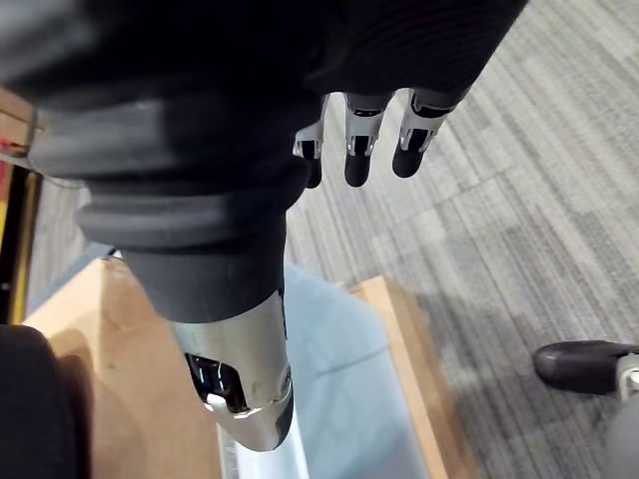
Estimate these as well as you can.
which one is more distant the surface at (326, 346) or the surface at (44, 460)
Answer: The surface at (326, 346).
Please verify whether the lens is less than 400 millimeters from the surface at (546, 155).
Answer: No.
I'd like to know the distance between the surface at (472, 358) and the surface at (108, 296).
Answer: 575 millimeters.
Please give distance of the surface at (413, 162) from the surface at (546, 155).
Answer: 558 millimeters.
